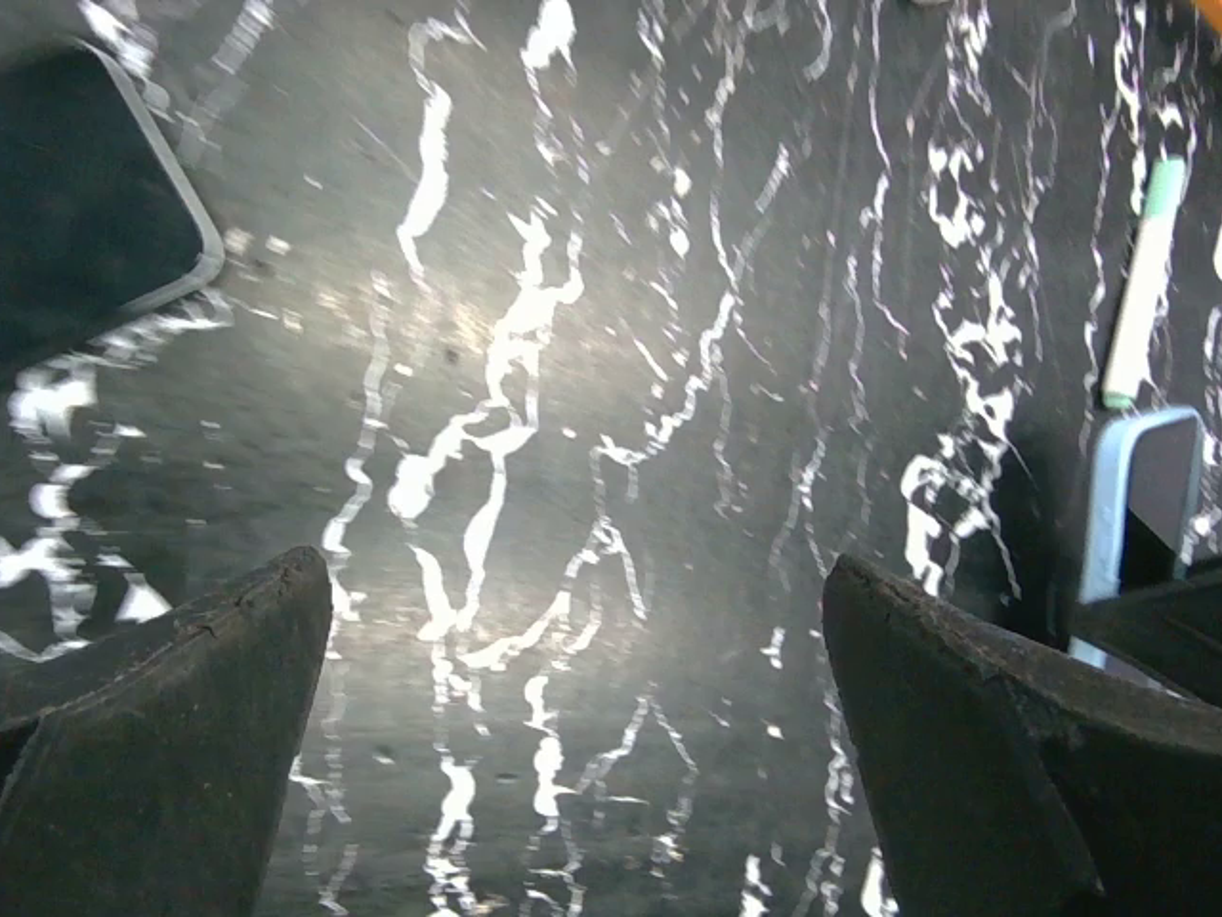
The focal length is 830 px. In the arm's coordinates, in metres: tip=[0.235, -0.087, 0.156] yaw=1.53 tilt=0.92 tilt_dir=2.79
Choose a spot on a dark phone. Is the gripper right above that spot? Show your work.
Dark phone: at (2, 224)
Spot straight below the gripper: (426, 514)
Error right in the image: about -0.115 m
Error up in the image: about 0.080 m
Image right, in the arm's axes = (cos(yaw), sin(yaw)) = (cos(1.53), sin(1.53)) = (0.041, 0.999)
Image up, in the arm's axes = (-sin(yaw), cos(yaw)) = (-0.999, 0.041)
Move = error right * image right + error up * image up = -0.115 * (0.041, 0.999) + 0.080 * (-0.999, 0.041) = (-0.085, -0.112) m
Goal = tip + move = (0.235, -0.087) + (-0.085, -0.112) = (0.150, -0.199) m
Length of the move = sqrt((-0.085)^2 + (-0.112)^2) = 0.141 m
Lined up (within 0.02 m)? 0.141 >= 0.02, so no
